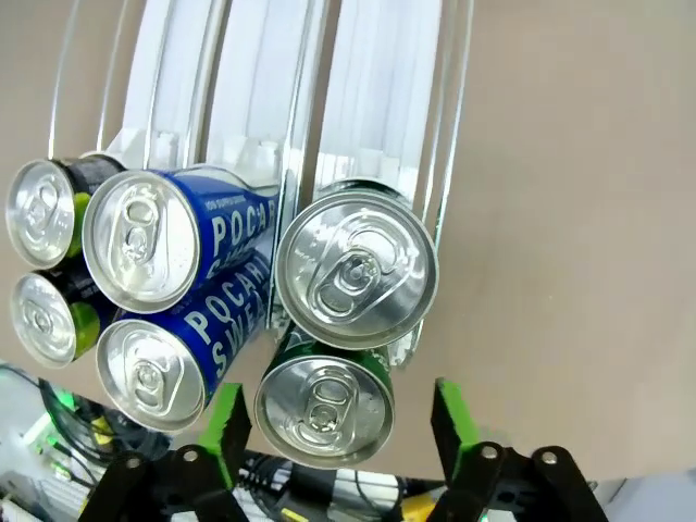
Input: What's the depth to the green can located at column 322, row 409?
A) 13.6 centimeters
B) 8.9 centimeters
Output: A
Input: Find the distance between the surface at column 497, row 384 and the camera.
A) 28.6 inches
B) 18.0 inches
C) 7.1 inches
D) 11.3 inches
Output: D
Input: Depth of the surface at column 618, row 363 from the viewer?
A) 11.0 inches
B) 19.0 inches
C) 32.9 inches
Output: A
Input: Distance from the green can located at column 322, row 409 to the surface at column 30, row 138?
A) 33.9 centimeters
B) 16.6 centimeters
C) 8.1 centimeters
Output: A
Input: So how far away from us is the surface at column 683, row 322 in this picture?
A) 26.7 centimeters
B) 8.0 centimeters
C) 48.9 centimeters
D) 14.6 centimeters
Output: A
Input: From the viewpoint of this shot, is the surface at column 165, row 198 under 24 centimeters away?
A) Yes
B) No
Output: A
